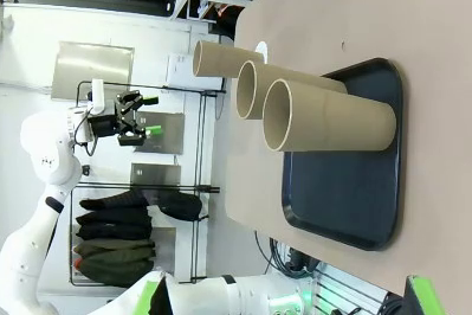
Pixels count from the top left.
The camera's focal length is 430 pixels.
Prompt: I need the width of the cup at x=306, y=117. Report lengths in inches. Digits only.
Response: 2.8

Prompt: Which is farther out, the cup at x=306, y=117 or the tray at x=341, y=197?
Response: tray

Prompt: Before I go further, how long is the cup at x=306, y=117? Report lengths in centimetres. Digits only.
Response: 17.1

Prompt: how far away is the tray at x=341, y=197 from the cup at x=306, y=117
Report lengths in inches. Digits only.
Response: 8.5

